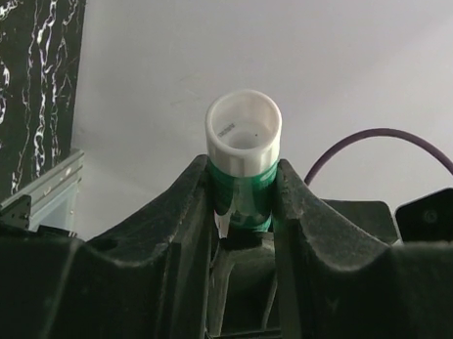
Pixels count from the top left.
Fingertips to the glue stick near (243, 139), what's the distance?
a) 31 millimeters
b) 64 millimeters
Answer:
a
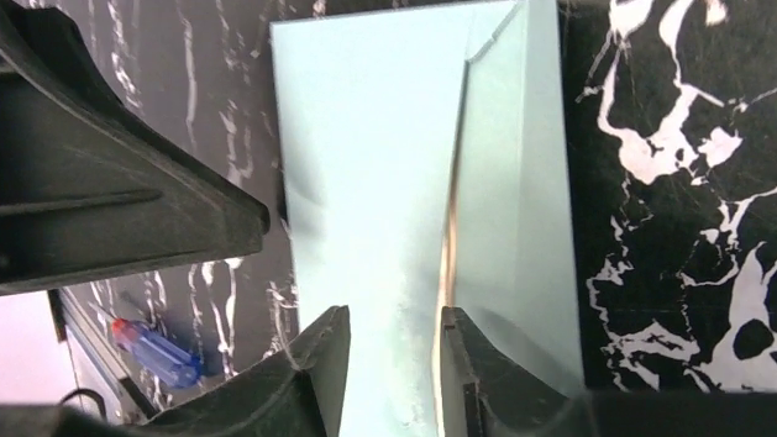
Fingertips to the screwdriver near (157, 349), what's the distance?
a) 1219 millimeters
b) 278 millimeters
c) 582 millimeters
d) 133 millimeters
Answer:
b
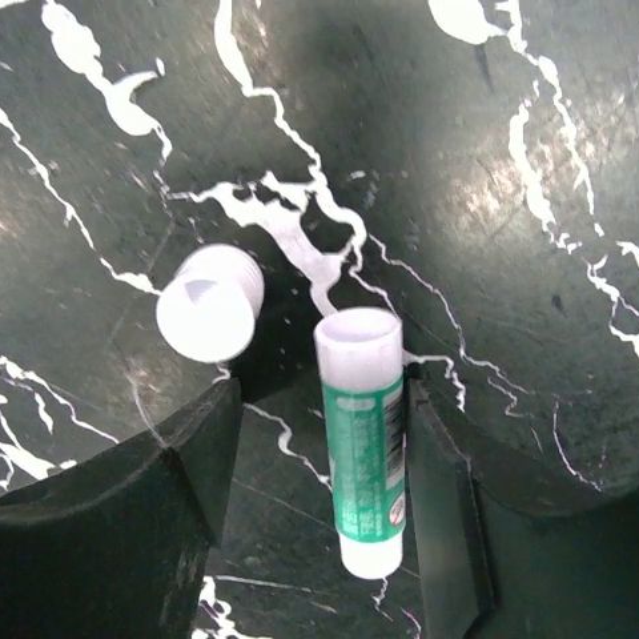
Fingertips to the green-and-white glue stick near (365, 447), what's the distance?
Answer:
20 millimeters
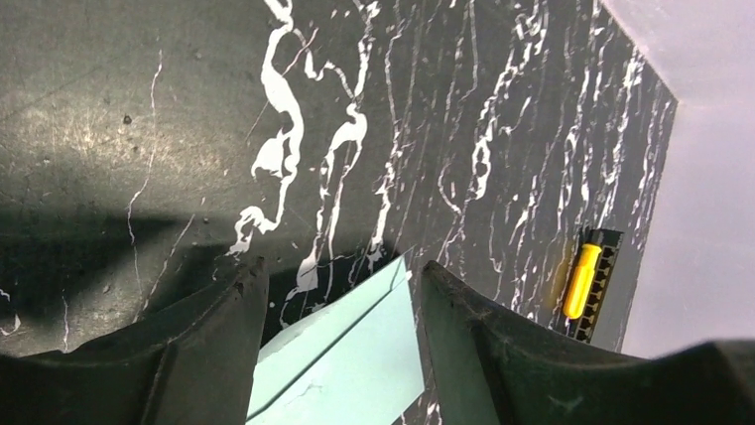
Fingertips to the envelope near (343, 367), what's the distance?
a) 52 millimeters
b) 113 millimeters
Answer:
b
